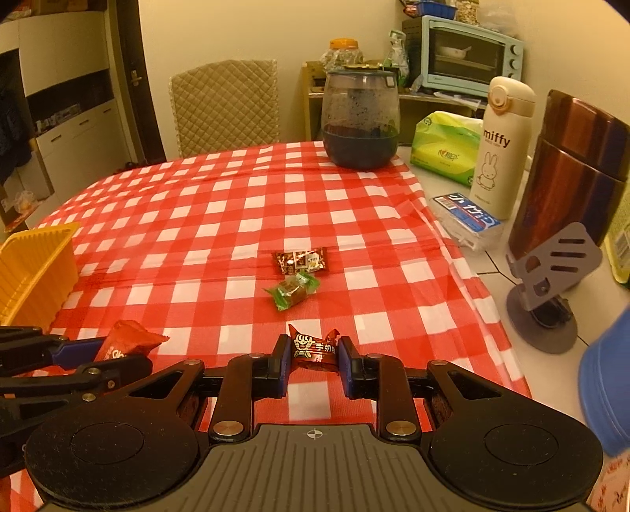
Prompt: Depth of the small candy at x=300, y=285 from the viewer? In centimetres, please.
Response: around 24.5 centimetres

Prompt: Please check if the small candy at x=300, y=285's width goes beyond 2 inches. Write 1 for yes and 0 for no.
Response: 0

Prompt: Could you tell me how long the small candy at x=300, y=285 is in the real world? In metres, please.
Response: around 0.039 metres

